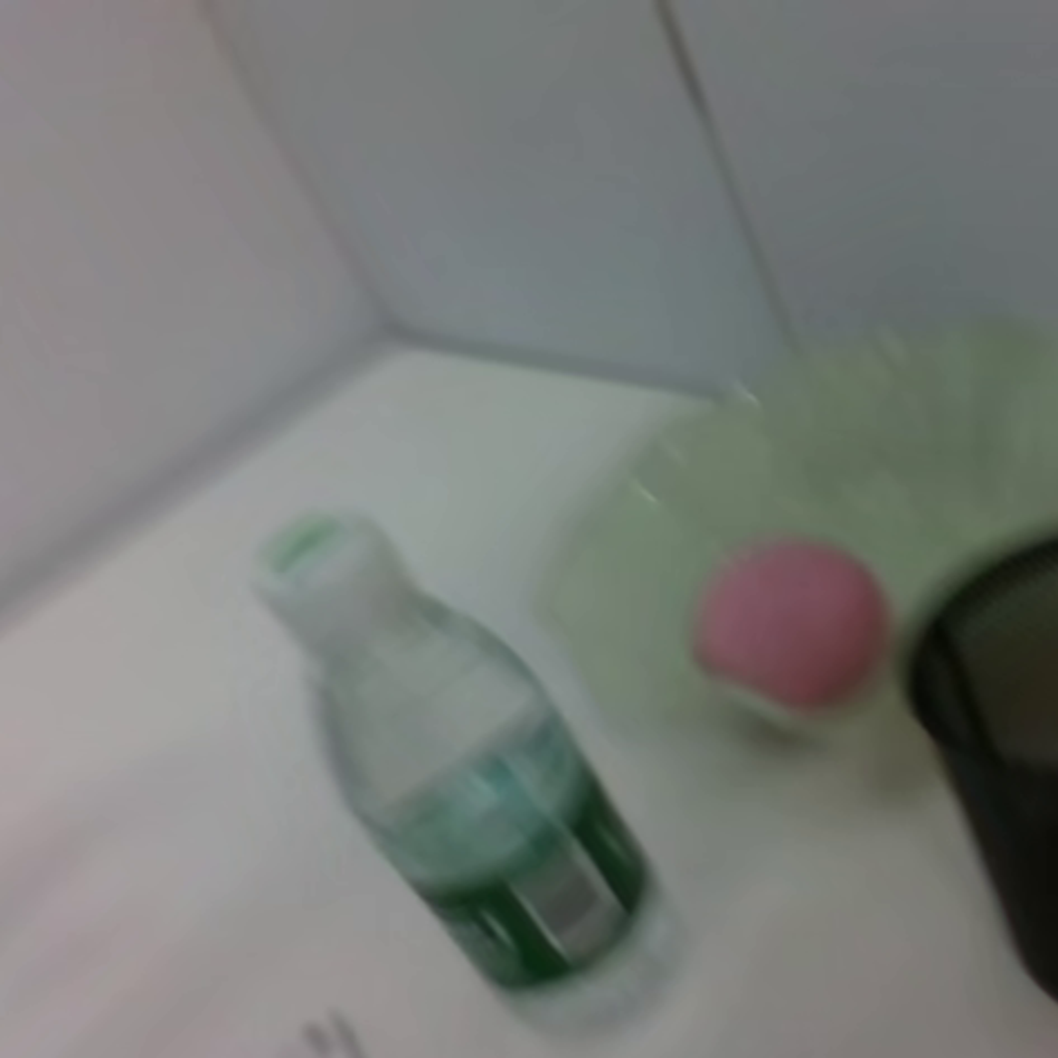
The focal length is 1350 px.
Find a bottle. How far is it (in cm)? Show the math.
Location: (473, 806)
Edges: (348, 806), (537, 680)
Apparent span = √((537 - 348)² + (806 - 680)²) = 227 px
True span ≈ 5.8 cm
Distance from the camera = focal length × true span / apparent span = 1350 × 5.8 / 227 = 34.5 cm
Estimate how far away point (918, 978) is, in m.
0.38
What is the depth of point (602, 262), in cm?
68.1
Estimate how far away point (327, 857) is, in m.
0.52
